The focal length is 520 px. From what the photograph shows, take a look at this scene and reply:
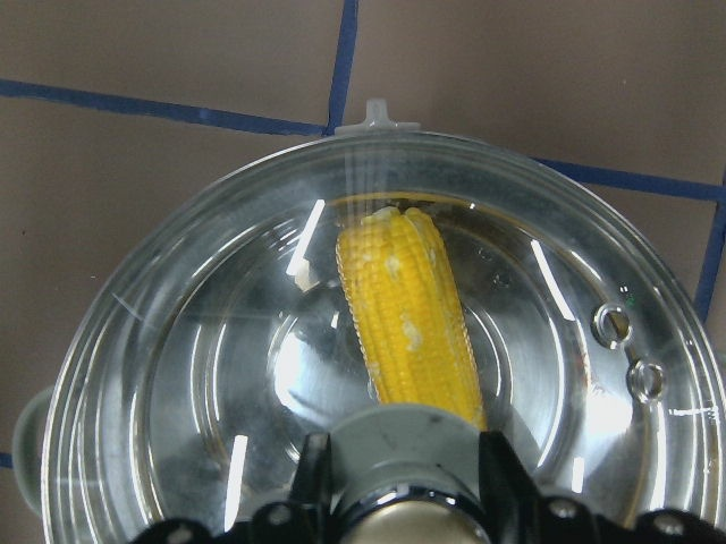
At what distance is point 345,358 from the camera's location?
11.46 inches

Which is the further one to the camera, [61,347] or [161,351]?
[61,347]

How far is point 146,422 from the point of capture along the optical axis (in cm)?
21.9

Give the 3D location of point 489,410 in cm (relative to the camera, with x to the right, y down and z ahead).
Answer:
(6.5, 7.7, 28.3)

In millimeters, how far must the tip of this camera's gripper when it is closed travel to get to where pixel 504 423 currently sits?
138

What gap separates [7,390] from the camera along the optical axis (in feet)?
1.101

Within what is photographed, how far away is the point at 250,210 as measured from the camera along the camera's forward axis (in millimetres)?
208

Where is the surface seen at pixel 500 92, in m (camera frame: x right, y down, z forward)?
(0.077, -0.104, 0.308)

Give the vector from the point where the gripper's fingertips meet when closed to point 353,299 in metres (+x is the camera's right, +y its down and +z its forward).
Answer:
(-0.018, -0.046, 0.080)

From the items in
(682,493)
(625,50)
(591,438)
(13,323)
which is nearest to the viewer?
(682,493)

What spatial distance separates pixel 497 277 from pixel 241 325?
133 mm

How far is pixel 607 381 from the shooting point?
0.775 feet

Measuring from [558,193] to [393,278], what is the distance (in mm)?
76

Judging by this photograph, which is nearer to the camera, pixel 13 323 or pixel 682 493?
pixel 682 493

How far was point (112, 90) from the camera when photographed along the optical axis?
31.1 centimetres

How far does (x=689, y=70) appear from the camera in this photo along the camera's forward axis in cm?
30.6

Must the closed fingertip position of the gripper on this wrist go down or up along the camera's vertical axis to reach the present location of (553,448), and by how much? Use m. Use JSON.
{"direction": "down", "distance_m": 0.032}

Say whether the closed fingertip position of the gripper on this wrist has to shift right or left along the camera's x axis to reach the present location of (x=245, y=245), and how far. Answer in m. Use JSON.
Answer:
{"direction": "left", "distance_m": 0.064}

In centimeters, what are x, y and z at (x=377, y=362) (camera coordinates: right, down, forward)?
(0.3, 4.3, 23.9)

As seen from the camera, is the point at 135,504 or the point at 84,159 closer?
the point at 135,504

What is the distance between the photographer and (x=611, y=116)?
30.9cm

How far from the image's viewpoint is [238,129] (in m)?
0.313

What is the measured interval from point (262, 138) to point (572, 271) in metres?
0.192

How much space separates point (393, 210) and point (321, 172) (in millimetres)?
38

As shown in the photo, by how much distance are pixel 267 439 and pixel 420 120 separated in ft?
0.661

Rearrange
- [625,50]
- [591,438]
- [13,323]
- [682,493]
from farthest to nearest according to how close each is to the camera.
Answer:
1. [13,323]
2. [625,50]
3. [591,438]
4. [682,493]

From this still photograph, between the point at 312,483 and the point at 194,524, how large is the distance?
0.029m
